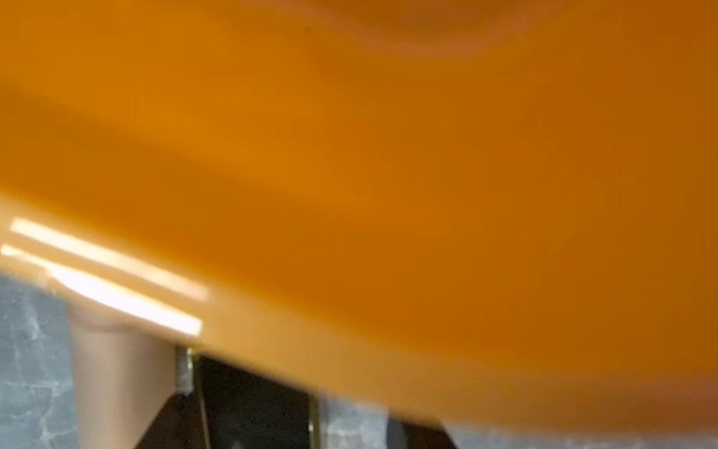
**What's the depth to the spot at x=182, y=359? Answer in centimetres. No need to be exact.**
10 cm

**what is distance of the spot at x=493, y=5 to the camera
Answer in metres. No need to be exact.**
0.08 m

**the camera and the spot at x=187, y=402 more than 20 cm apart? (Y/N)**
N

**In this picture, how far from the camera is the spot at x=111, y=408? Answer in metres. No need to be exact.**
0.10 m

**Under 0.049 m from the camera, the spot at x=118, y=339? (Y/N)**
N

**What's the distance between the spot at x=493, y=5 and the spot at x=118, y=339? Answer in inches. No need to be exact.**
3 in

